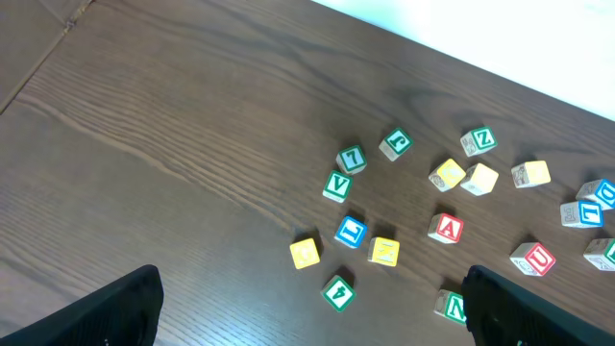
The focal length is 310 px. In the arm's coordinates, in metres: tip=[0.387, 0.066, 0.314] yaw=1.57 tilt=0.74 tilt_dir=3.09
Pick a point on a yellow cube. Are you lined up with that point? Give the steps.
Yellow cube: pixel (304, 251)
Going straight down, the gripper lands at: (295, 268)
Error right in the image: about 0.010 m
Error up in the image: about 0.020 m
Image right, in the arm's axes = (cos(yaw), sin(yaw)) = (cos(1.57), sin(1.57)) = (0.001, 1.000)
Image up, in the arm's axes = (-sin(yaw), cos(yaw)) = (-1.000, 0.001)
Move = error right * image right + error up * image up = 0.010 * (0.001, 1.000) + 0.020 * (-1.000, 0.001) = (-0.020, 0.010) m
Target = tip + move = (0.387, 0.066) + (-0.020, 0.010) = (0.367, 0.076) m
Length of the move = sqrt((-0.020)^2 + 0.010^2) = 0.022 m
Lined up (within 0.02 m)? 0.022 >= 0.02, so no
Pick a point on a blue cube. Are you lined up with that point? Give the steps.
Blue cube: pixel (353, 230)
Going straight down, the gripper lands at: (295, 268)
Error right in the image: about 0.070 m
Error up in the image: about 0.046 m
Image right, in the arm's axes = (cos(yaw), sin(yaw)) = (cos(1.57), sin(1.57)) = (0.001, 1.000)
Image up, in the arm's axes = (-sin(yaw), cos(yaw)) = (-1.000, 0.001)
Move = error right * image right + error up * image up = 0.070 * (0.001, 1.000) + 0.046 * (-1.000, 0.001) = (-0.046, 0.070) m
Target = tip + move = (0.387, 0.066) + (-0.046, 0.070) = (0.341, 0.136) m
Length of the move = sqrt((-0.046)^2 + 0.070^2) = 0.084 m
Lined up (within 0.02 m)? 0.084 >= 0.02, so no
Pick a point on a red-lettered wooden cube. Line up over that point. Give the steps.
Red-lettered wooden cube: pixel (532, 259)
Going straight down, the gripper lands at: (295, 268)
Error right in the image: about 0.295 m
Error up in the image: about 0.012 m
Image right, in the arm's axes = (cos(yaw), sin(yaw)) = (cos(1.57), sin(1.57)) = (0.001, 1.000)
Image up, in the arm's axes = (-sin(yaw), cos(yaw)) = (-1.000, 0.001)
Move = error right * image right + error up * image up = 0.295 * (0.001, 1.000) + 0.012 * (-1.000, 0.001) = (-0.012, 0.295) m
Target = tip + move = (0.387, 0.066) + (-0.012, 0.295) = (0.375, 0.361) m
Length of the move = sqrt((-0.012)^2 + 0.295^2) = 0.295 m
Lined up already (within 0.02 m)? 0.295 >= 0.02, so no
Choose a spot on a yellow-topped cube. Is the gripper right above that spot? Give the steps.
Yellow-topped cube: pixel (479, 181)
Going straight down, the gripper lands at: (295, 268)
Error right in the image: about 0.239 m
Error up in the image: about 0.111 m
Image right, in the arm's axes = (cos(yaw), sin(yaw)) = (cos(1.57), sin(1.57)) = (0.001, 1.000)
Image up, in the arm's axes = (-sin(yaw), cos(yaw)) = (-1.000, 0.001)
Move = error right * image right + error up * image up = 0.239 * (0.001, 1.000) + 0.111 * (-1.000, 0.001) = (-0.111, 0.239) m
Target = tip + move = (0.387, 0.066) + (-0.111, 0.239) = (0.276, 0.305) m
Length of the move = sqrt((-0.111)^2 + 0.239^2) = 0.264 m
Lined up (within 0.02 m)? 0.264 >= 0.02, so no
